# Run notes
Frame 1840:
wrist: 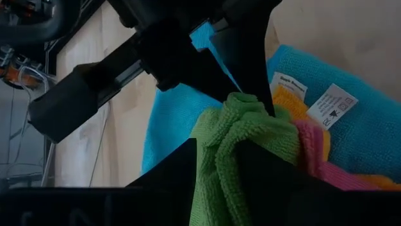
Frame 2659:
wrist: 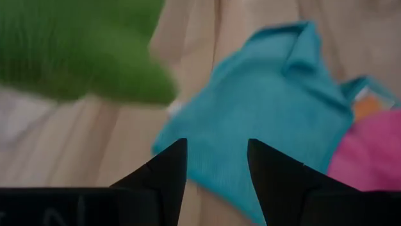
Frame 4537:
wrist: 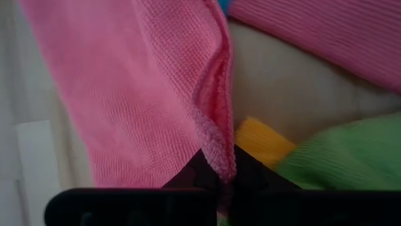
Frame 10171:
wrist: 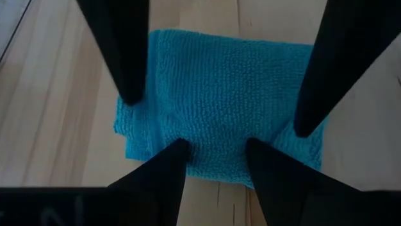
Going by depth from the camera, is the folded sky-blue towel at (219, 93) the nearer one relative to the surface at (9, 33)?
Yes.
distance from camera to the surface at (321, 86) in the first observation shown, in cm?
15.9
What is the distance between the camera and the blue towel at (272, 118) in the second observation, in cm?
22.6
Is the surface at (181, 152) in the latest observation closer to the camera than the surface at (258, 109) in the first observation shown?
Yes.
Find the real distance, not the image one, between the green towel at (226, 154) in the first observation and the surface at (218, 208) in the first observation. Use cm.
2.8
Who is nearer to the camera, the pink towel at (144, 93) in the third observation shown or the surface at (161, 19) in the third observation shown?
surface at (161, 19) in the third observation shown
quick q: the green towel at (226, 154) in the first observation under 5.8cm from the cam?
No.
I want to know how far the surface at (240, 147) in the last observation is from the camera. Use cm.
10.6
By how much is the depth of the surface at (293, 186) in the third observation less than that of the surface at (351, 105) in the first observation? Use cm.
8.4
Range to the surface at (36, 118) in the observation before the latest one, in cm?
18.3
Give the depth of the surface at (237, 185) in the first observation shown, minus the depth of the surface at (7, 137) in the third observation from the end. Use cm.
-14.5
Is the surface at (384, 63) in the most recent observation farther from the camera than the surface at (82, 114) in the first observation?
Yes.
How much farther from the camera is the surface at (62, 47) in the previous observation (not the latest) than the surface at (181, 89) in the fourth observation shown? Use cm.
4.9
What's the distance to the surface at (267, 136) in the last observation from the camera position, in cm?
10.4
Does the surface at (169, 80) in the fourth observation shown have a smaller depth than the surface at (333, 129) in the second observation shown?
Yes.
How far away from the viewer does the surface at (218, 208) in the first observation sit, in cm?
10.3
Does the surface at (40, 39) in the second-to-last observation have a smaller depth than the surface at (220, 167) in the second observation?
Yes.
